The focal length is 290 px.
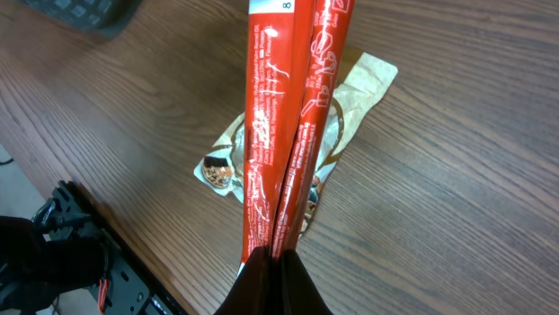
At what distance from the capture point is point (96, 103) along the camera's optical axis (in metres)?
0.497

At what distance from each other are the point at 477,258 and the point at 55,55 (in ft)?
2.470

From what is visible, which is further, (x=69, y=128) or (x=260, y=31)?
(x=69, y=128)

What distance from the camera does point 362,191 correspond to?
0.314m

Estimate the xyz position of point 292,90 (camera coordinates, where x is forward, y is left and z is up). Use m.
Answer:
(0.078, -0.004, 0.018)

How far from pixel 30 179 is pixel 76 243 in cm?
28.0

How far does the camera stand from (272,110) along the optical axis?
0.080m

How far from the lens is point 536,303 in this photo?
9.74 inches

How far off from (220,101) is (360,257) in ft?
0.869

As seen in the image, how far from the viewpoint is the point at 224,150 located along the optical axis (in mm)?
360

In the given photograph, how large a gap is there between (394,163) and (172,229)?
29.7 centimetres

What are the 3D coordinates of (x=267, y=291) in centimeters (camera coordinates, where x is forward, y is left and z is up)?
(7.5, 0.3, -3.4)

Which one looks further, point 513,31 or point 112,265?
point 112,265

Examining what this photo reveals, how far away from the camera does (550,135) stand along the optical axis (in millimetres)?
263

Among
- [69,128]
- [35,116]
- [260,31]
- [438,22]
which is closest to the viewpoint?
[260,31]

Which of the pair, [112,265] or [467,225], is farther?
[112,265]

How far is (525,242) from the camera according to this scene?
257mm

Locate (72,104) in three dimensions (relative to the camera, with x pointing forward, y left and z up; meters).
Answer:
(0.521, 0.374, 0.095)

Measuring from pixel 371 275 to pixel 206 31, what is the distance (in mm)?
394

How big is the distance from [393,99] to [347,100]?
0.052 meters

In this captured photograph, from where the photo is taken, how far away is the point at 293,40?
75 millimetres

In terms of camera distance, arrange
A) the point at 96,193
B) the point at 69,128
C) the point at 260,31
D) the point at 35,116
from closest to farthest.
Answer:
the point at 260,31 < the point at 96,193 < the point at 69,128 < the point at 35,116

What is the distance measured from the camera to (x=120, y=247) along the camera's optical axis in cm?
40.3
